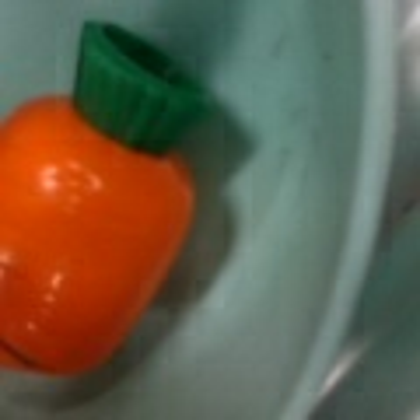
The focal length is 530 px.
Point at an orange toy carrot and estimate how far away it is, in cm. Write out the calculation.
Location: (96, 211)
Opposite edges: (72, 371), (114, 27)
Size in pixels = √((114 - 72)² + (371 - 27)²) = 347 px
Real size ≈ 5.3 cm
Depth = focal length · real size / size in pixels = 530 · 5.3 / 347 = 8.1 cm
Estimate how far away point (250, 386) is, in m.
0.07
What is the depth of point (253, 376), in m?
0.07
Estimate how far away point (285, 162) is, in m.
0.09
